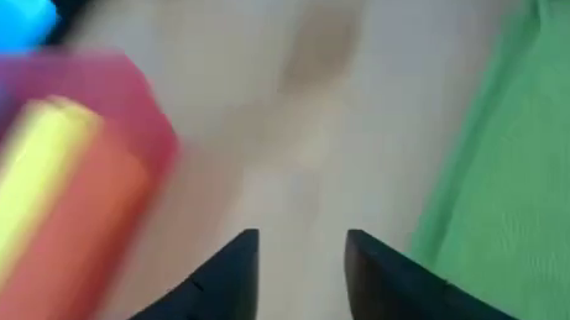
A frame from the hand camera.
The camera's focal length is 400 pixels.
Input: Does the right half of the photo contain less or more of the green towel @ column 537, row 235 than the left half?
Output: More.
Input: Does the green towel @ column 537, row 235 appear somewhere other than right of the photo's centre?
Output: No.
